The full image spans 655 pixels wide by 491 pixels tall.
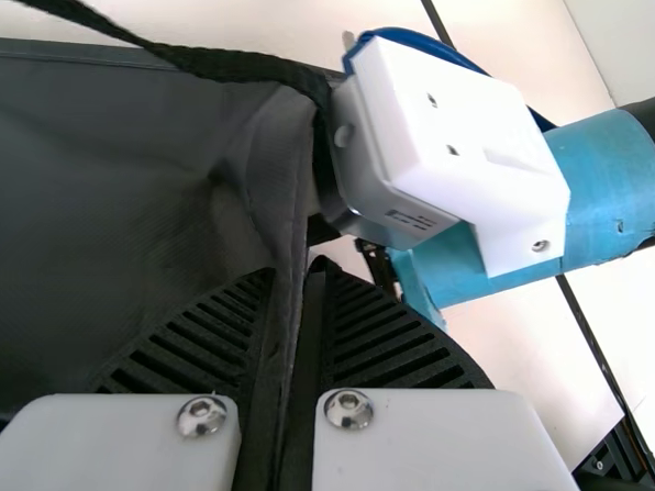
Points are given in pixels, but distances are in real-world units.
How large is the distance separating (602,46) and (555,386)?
527mm

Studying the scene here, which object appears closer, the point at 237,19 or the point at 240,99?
the point at 240,99

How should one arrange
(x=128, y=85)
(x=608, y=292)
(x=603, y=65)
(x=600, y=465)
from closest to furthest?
1. (x=128, y=85)
2. (x=600, y=465)
3. (x=608, y=292)
4. (x=603, y=65)

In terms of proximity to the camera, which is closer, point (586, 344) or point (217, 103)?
point (217, 103)

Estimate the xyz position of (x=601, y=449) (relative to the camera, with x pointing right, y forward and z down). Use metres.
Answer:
(0.296, 0.458, 0.221)

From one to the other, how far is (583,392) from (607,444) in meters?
0.058

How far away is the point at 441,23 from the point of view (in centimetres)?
51.9

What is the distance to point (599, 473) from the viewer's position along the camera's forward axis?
446 mm

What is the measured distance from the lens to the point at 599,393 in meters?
0.482

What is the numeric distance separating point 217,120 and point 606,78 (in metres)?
0.642

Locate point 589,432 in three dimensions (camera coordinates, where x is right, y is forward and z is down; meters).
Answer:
(0.285, 0.461, 0.203)

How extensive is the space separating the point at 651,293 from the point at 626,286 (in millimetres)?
53

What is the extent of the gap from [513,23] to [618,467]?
0.567 meters

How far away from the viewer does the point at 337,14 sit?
0.448 meters

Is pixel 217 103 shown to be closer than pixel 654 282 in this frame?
Yes

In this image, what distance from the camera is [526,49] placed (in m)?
0.585

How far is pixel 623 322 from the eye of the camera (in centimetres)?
53.4

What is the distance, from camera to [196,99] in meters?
0.311

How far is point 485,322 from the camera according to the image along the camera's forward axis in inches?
17.10

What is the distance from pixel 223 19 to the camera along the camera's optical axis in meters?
0.386

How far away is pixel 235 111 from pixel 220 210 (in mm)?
75

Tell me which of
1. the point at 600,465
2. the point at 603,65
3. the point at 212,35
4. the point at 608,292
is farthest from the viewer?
the point at 603,65

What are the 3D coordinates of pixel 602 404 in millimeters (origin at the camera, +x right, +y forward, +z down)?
(312, 481, 181)
